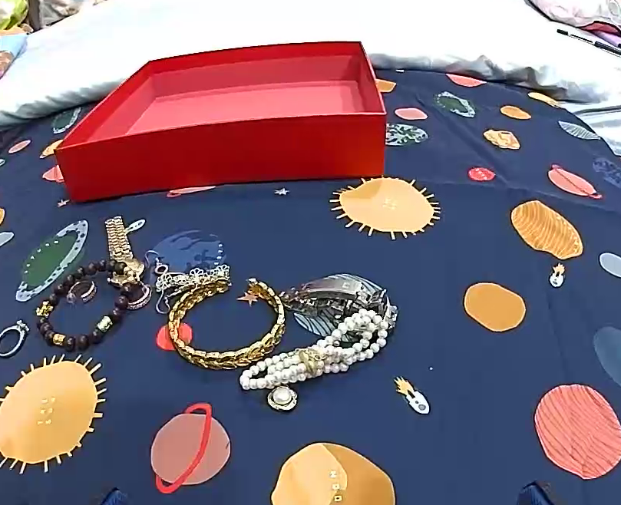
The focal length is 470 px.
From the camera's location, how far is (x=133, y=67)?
1.738ft

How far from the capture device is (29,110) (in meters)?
0.52

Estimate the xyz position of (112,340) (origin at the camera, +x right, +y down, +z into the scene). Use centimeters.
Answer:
(-10.5, 4.3, 23.4)

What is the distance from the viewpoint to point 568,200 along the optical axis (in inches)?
12.69

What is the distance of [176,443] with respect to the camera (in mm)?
185

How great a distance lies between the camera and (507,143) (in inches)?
15.58

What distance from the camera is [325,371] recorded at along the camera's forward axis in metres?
0.21

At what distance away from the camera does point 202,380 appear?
21.1cm

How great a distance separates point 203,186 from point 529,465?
27.5 centimetres

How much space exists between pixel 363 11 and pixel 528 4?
54.4 centimetres

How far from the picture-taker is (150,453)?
0.18 metres

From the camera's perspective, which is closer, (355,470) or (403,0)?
(355,470)

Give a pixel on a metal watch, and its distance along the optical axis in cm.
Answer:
(341, 295), 22.8 cm

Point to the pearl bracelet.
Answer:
(322, 358)

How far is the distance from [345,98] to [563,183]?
23.1 cm

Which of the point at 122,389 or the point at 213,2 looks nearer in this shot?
the point at 122,389

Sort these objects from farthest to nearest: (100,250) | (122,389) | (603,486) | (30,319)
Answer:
(100,250) → (30,319) → (122,389) → (603,486)

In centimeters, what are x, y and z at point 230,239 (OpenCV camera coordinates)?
(-4.9, -0.9, 29.4)

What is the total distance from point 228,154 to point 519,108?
0.33 meters
